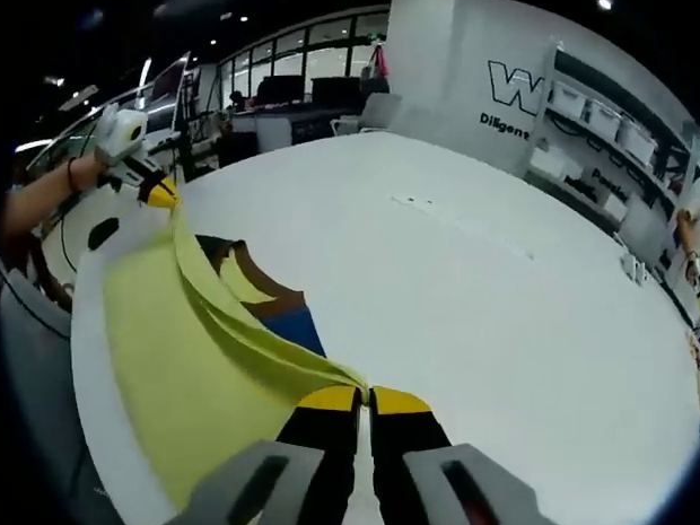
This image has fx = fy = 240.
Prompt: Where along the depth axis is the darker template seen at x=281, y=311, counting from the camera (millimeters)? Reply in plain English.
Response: 206 mm from the camera.

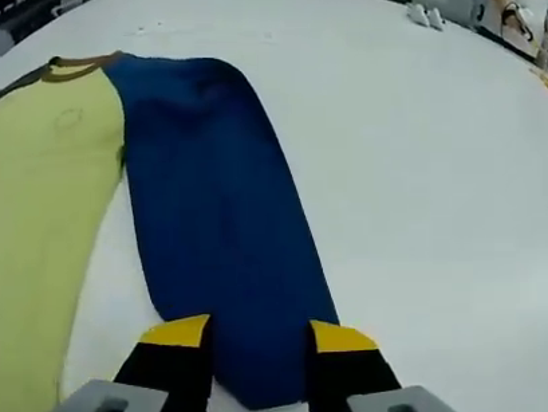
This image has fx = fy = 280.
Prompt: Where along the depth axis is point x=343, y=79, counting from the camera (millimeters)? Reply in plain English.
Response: 287 mm from the camera.

